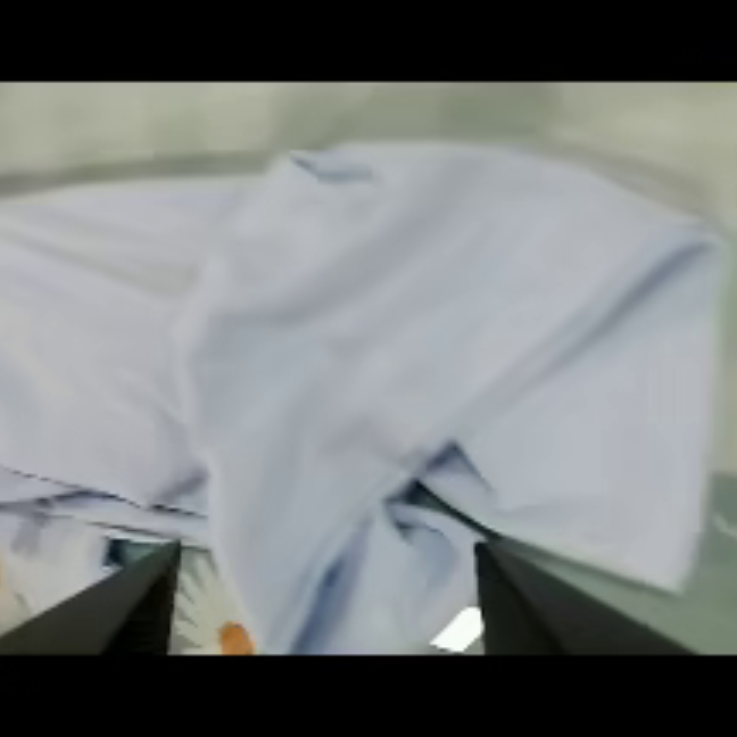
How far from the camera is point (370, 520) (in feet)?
1.127

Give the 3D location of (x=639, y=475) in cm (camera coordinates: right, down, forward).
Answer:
(9.1, 3.6, 26.8)

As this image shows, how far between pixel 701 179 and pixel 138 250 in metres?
0.268

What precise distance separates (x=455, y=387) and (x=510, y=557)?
0.124 metres

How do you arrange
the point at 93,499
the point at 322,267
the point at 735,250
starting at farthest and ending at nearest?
the point at 93,499 > the point at 322,267 > the point at 735,250

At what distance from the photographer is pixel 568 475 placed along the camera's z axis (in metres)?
0.285

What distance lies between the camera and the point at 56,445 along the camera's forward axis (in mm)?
494

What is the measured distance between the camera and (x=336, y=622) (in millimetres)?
364

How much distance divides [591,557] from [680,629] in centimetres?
3.7

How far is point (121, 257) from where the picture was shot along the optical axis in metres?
0.407

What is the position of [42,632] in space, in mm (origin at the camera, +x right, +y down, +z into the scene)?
(-58, 47, 133)

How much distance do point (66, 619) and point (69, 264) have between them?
331 mm

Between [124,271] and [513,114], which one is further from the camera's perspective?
[124,271]

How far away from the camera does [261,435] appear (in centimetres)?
36.1

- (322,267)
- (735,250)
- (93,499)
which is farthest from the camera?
(93,499)

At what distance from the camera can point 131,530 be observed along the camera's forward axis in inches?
18.96

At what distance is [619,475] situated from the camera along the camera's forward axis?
0.273 m

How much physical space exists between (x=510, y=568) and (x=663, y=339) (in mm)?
111

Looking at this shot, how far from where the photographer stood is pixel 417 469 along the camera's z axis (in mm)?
324

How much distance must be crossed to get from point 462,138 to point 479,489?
13.2 cm

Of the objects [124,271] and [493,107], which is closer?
[493,107]

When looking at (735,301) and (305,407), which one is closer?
(735,301)

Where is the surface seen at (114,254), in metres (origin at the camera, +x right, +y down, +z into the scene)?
(-0.134, -0.061, 0.410)
